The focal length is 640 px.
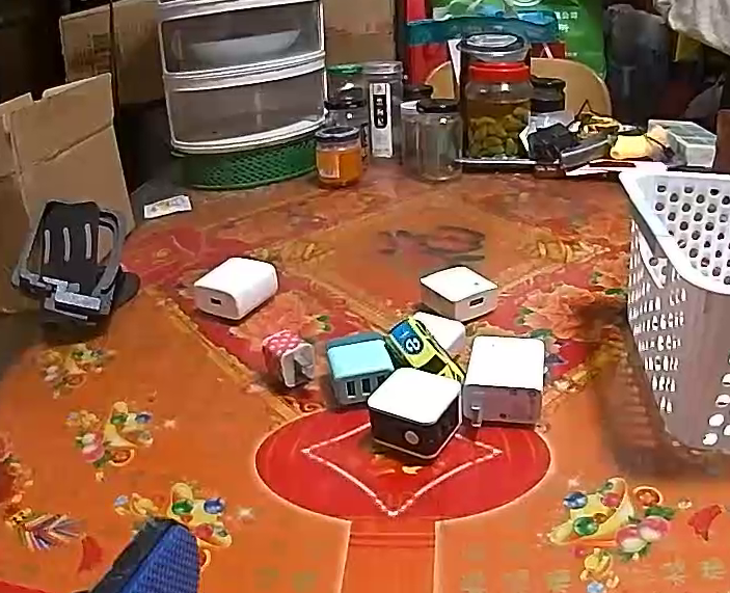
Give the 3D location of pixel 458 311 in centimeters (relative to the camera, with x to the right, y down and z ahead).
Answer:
(7.5, 1.1, 50.8)

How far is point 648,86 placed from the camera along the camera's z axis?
1.332 meters

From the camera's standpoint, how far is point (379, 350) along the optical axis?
17.27 inches

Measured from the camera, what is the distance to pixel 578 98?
125.4 cm

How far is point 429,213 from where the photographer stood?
2.494 feet

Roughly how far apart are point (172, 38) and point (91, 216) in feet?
1.275

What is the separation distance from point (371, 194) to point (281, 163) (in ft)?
0.528

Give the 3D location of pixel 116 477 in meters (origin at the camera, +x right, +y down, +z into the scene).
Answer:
(-0.167, 0.114, 0.387)

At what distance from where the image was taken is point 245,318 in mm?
564

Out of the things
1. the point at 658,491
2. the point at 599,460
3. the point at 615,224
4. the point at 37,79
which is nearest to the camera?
the point at 658,491

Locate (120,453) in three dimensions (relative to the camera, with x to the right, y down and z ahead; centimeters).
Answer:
(-17.1, 10.4, 40.9)

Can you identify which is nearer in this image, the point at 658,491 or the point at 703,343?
the point at 703,343

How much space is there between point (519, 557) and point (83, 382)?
0.369 meters

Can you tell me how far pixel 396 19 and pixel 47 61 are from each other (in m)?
0.793

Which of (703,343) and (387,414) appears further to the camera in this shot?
(387,414)

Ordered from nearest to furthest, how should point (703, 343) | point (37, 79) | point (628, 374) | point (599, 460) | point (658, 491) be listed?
point (703, 343)
point (658, 491)
point (599, 460)
point (628, 374)
point (37, 79)

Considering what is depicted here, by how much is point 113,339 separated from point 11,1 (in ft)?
3.330

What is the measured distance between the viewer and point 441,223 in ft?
2.386

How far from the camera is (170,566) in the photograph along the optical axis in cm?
10.3

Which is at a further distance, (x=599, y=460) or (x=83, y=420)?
(x=83, y=420)

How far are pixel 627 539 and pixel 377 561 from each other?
0.137m

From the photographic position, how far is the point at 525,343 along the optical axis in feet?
1.405

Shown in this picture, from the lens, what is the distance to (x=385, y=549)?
1.061 feet
